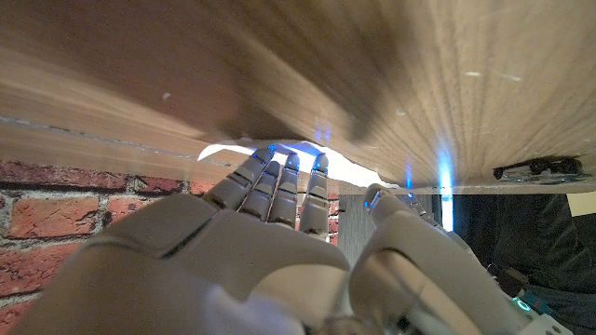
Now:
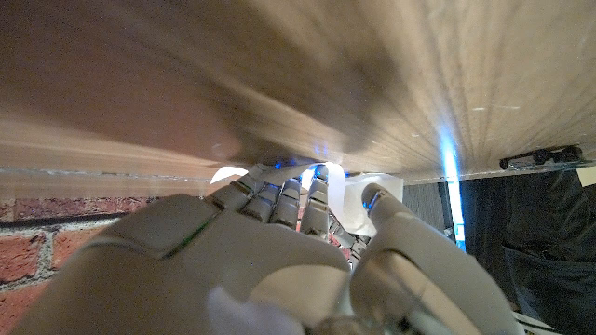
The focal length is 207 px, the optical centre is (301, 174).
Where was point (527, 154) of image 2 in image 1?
[523, 164]
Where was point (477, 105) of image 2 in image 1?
[471, 67]
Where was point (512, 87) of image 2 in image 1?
[514, 37]
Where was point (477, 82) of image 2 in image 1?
[470, 16]
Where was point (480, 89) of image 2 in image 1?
[474, 33]
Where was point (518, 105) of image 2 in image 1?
[519, 76]
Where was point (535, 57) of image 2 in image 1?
out of view
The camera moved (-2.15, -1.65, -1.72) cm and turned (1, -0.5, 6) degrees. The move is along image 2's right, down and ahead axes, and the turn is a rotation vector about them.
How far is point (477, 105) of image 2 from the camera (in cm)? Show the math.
In image 1: (471, 67)
Lens distortion: small, but non-square pixels can throw off triangulation
Estimated depth ≈ 10.8 cm
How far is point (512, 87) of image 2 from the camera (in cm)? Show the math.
In image 1: (514, 37)
Lens distortion: small, but non-square pixels can throw off triangulation
Estimated depth ≈ 9.2 cm
